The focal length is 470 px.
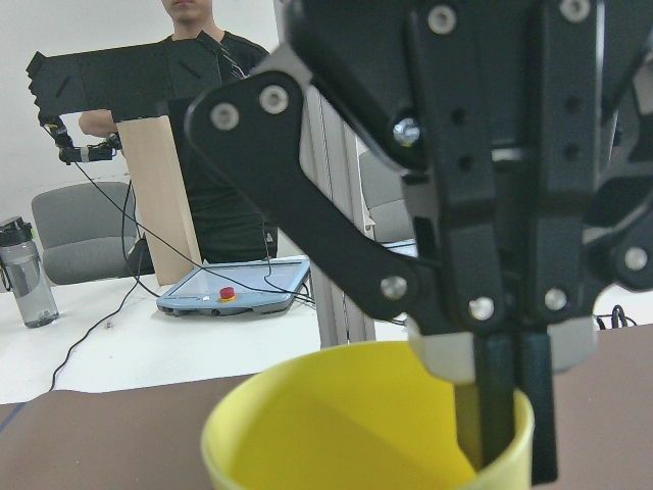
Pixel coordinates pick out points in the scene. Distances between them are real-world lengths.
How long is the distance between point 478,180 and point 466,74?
24 mm

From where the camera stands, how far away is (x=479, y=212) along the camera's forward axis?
0.11m

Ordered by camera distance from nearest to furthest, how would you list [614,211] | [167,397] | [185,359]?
[614,211], [167,397], [185,359]

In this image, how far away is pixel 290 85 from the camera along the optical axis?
0.352ft

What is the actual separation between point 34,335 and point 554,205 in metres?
1.12

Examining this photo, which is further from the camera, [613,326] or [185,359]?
[185,359]

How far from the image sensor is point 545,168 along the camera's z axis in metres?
0.11

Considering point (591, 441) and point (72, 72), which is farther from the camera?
point (72, 72)

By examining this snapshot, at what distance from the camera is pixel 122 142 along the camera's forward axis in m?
1.07

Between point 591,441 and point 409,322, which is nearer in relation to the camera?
point 409,322

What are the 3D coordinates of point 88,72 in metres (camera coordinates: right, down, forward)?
(-0.513, -0.375, 1.016)

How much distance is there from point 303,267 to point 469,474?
36.78 inches

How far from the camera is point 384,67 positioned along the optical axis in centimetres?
10.6

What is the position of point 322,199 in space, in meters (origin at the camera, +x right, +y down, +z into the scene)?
(-0.001, -0.011, 0.112)

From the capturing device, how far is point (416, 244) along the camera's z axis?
5.00 inches

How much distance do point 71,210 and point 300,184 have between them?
2293mm

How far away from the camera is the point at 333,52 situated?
0.10 m

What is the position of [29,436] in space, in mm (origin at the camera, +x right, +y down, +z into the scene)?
(-321, 203, 508)

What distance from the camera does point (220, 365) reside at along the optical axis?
78.9cm

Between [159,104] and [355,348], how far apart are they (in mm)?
1037

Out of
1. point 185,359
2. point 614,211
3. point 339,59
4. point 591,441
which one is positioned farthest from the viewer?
point 185,359

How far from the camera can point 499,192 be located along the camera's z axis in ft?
0.40

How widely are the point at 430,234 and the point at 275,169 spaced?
41mm
